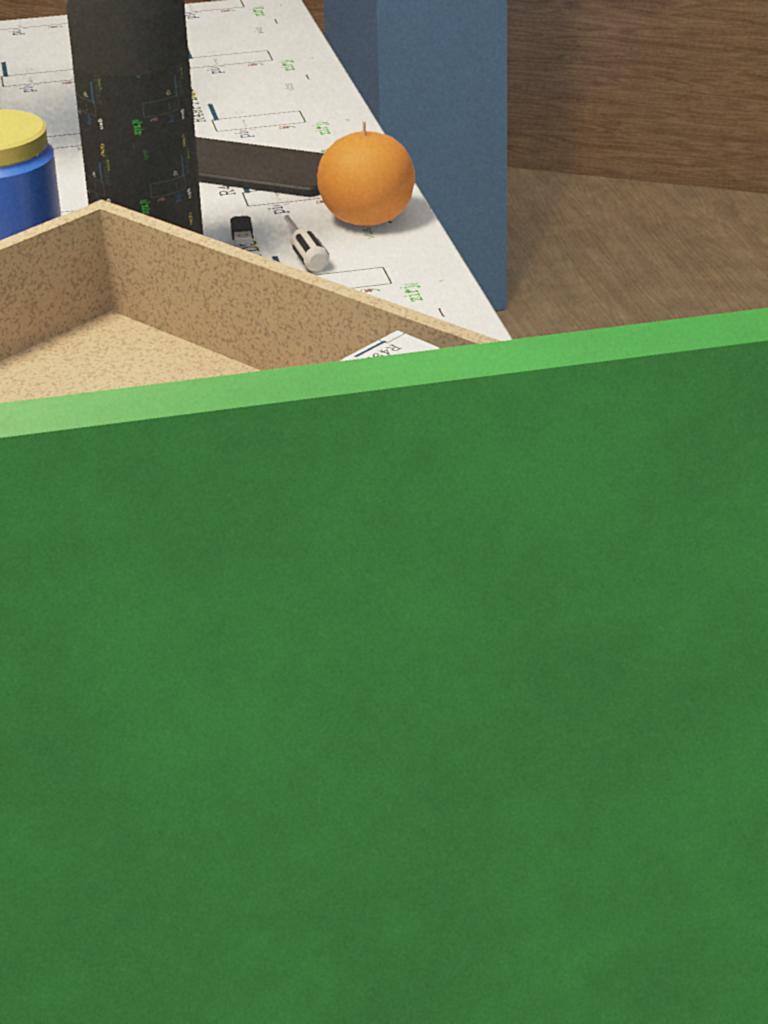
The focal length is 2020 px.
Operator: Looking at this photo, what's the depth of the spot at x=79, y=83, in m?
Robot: 1.30
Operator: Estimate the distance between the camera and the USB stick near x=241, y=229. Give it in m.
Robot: 1.43
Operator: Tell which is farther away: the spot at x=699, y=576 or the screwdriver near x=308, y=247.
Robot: screwdriver near x=308, y=247
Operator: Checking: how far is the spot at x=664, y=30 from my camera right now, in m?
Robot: 3.72
